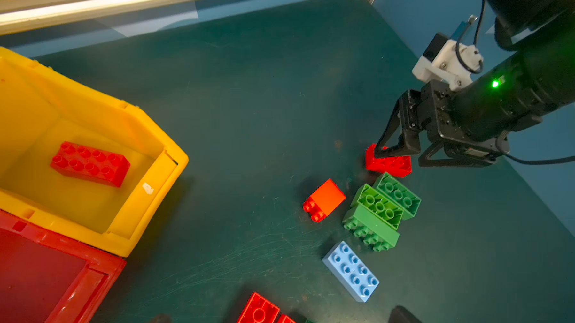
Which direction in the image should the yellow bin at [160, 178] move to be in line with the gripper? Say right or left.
Right
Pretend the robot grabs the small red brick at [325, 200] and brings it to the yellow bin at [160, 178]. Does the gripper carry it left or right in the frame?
Left
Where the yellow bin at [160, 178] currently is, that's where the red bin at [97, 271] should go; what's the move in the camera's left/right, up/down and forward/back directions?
3.3 centimetres right / 7.5 centimetres up / 3.8 centimetres forward
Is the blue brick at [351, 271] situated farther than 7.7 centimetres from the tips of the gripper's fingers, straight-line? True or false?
True
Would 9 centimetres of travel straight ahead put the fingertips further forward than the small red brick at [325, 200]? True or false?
False
